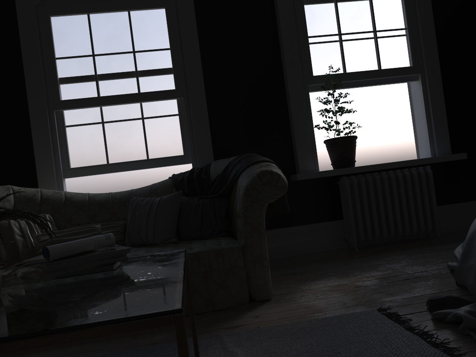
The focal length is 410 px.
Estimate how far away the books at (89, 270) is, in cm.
169.4
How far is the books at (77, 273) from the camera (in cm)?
168.1
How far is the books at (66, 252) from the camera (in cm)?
166.9
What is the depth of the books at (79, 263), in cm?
169.2
